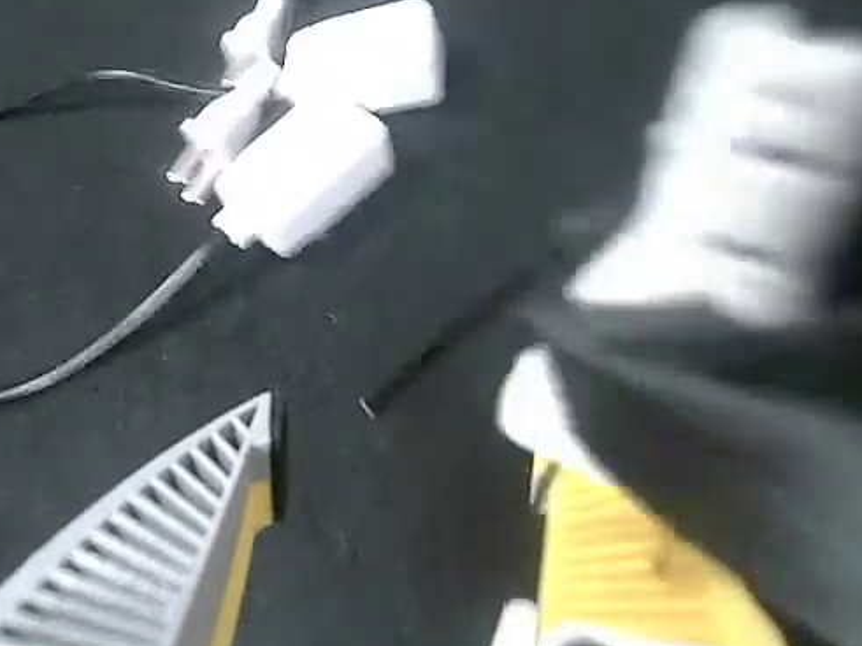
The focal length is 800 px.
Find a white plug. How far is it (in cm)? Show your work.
Position in the image: (308, 171)
Edges: (230, 238), (373, 114)
Size in pixels = sqrt((373 - 230)^2 + (238 - 114)^2) = 189 px
Real size ≈ 6.2 cm
Depth = focal length * real size / size in pixels = 800 * 6.2 / 189 = 26.2 cm
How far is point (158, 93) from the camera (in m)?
0.320
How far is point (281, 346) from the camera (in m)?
0.242
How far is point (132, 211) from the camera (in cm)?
28.7
